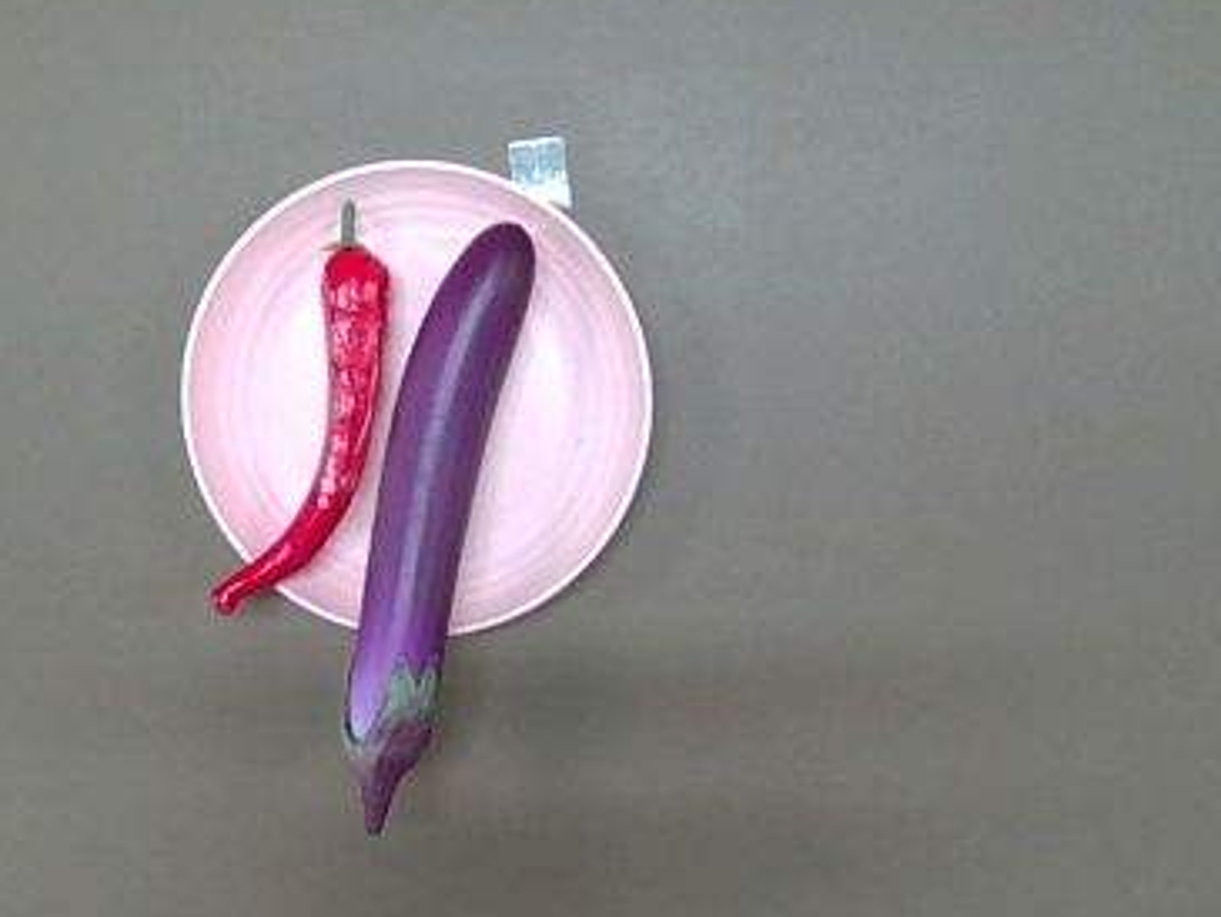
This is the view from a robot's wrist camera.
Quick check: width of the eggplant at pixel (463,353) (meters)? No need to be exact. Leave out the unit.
0.04
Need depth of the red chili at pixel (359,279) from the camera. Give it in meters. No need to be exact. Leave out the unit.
0.54
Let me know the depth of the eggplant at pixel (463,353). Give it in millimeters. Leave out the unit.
514
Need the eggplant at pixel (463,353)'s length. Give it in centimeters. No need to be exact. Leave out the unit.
23
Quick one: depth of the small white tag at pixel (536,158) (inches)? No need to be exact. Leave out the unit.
22
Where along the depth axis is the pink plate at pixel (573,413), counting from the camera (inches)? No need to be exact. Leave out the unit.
22
